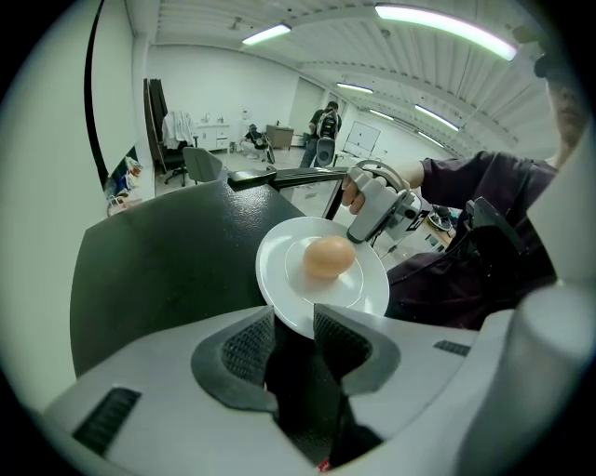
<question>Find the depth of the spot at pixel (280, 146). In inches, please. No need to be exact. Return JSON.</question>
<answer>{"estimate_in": 173}</answer>
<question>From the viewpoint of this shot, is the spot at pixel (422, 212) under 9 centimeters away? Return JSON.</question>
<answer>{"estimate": false}</answer>
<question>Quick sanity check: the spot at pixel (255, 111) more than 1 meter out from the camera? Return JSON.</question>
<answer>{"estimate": true}</answer>
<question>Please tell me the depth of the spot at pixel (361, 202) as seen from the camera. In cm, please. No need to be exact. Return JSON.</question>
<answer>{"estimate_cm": 18}</answer>
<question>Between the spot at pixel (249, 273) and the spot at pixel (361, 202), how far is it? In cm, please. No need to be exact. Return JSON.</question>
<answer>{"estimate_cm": 17}</answer>
